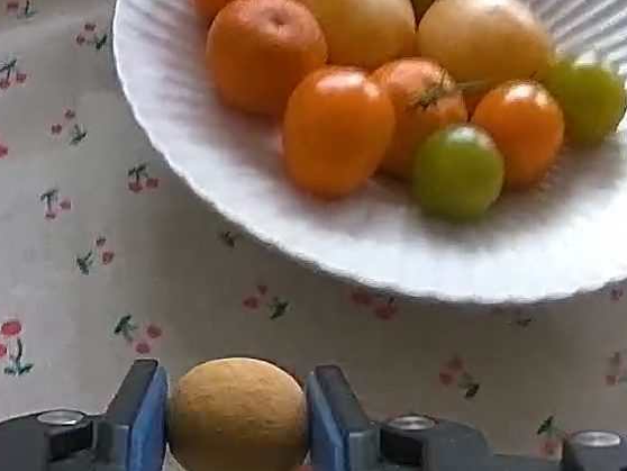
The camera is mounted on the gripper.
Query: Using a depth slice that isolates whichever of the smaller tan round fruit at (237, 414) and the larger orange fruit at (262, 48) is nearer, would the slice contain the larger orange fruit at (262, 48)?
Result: No.
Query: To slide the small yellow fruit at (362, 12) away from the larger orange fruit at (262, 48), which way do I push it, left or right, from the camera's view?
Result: Right.
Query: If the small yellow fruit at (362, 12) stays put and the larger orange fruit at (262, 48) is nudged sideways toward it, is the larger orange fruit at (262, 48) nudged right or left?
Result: Right.
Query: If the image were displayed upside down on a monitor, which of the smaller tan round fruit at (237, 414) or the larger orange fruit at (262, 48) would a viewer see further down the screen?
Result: The larger orange fruit.
